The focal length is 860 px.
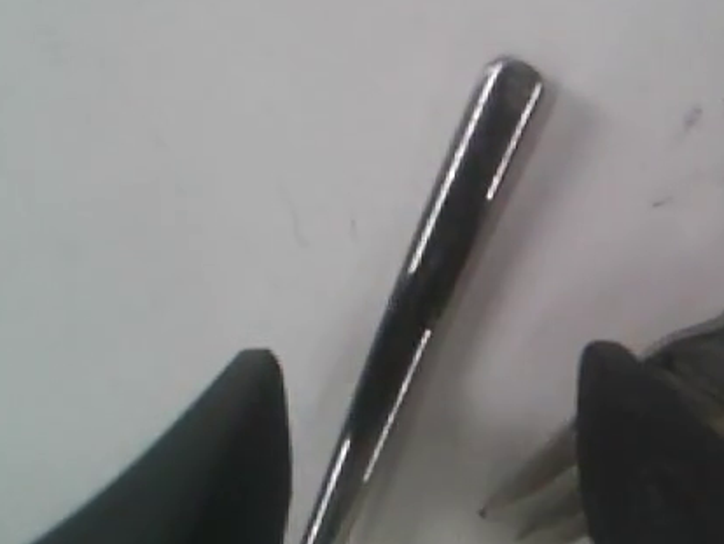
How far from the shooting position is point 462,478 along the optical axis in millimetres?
155

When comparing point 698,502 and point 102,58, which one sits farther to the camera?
point 102,58

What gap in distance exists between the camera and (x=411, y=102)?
14.2 cm

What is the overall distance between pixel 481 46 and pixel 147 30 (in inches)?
2.13

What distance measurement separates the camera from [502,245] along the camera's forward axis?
0.480 ft

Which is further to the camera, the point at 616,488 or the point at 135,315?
the point at 135,315

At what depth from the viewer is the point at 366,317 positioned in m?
0.15

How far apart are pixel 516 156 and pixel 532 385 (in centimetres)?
4.1

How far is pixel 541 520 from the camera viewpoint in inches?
6.16

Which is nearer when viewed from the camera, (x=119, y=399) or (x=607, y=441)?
(x=607, y=441)

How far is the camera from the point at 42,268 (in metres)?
0.15

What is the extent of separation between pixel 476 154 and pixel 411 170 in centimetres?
1.1

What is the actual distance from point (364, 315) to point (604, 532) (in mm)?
62

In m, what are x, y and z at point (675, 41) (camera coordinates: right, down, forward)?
(0.052, -0.038, 0.138)

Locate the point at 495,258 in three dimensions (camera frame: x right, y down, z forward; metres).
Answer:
(0.023, -0.002, 0.147)

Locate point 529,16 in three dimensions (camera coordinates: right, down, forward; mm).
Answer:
(27, -42, 138)

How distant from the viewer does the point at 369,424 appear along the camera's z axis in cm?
15.3

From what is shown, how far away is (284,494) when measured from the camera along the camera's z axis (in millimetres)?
120

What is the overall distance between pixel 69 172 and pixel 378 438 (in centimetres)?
6.9

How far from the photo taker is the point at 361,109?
0.14 m

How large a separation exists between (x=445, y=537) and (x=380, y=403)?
28 millimetres
